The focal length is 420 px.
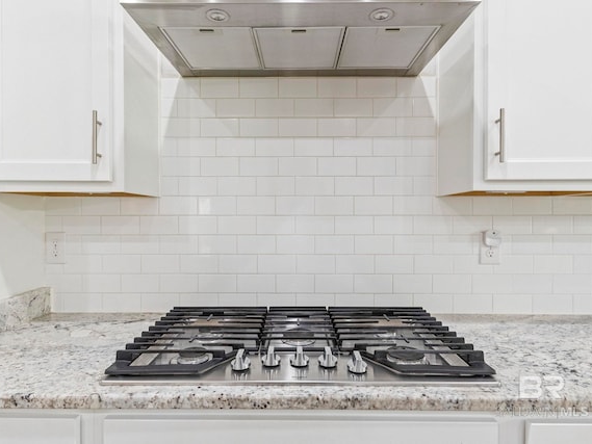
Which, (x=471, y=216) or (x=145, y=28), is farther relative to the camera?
(x=471, y=216)

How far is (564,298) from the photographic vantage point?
172 centimetres

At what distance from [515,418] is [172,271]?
1289 mm

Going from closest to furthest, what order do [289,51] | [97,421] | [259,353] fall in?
1. [97,421]
2. [259,353]
3. [289,51]

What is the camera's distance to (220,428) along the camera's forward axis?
965mm

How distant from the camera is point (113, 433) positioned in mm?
958

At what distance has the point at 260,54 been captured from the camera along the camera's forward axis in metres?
1.46

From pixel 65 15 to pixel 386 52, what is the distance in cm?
105

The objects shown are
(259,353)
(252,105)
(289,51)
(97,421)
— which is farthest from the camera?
(252,105)

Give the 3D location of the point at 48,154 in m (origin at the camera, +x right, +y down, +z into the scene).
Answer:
(-0.79, -0.22, 1.34)

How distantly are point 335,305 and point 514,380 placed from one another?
2.59ft

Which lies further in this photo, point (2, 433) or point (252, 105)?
point (252, 105)

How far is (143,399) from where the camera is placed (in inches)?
37.0

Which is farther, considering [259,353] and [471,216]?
[471,216]

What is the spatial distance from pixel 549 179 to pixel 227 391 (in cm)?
118

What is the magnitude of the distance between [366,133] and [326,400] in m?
1.11

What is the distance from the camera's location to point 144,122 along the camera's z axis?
5.13 feet

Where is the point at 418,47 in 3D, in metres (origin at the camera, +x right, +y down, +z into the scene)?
(0.41, -0.59, 1.43)

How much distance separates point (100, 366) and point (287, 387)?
0.52m

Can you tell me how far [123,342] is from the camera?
4.40 feet

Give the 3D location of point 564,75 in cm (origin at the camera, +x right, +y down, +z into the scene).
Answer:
(85, -47, 135)

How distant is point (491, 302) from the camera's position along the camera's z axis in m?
1.73

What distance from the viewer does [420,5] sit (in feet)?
3.75
